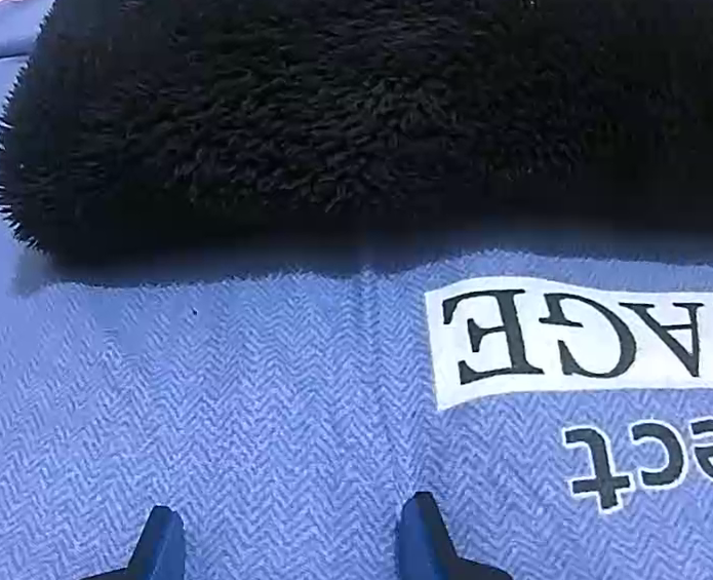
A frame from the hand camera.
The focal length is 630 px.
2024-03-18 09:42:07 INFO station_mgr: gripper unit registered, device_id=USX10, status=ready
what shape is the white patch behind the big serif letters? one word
Rectangle
So how far away from us is the blue printed bedsheet at x=284, y=411 in this picture? (Unit: inches) Digits only.
5.3
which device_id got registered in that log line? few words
USX10
What's the distance to the periwinkle printed bedsheet at x=78, y=411 from the camera position? (Unit: inches) Digits only.
5.5
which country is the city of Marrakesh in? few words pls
Morocco
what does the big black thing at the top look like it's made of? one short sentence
It looks like fluffy faux fur or plush fabric.
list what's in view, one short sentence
A fluffy black item, a blue zigzag-patterned cloth with printed lettering, and two gripper fingertips.
